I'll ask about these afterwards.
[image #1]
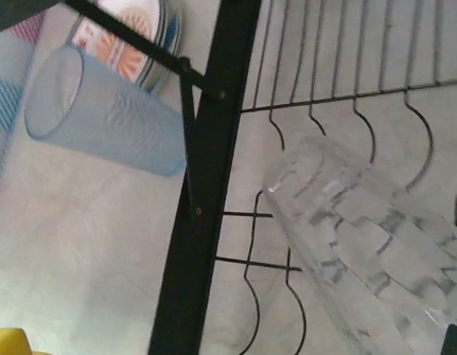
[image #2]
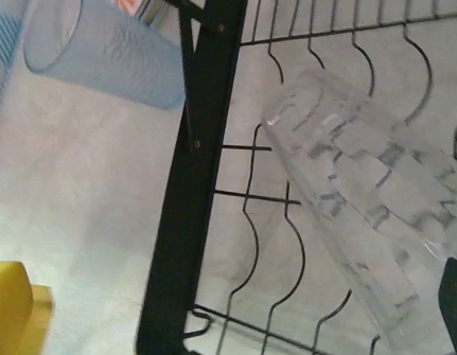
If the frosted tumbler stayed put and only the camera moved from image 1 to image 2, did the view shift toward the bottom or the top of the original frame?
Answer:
the bottom
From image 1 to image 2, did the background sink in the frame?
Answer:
no
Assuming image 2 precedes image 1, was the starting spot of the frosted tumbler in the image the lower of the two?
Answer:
no
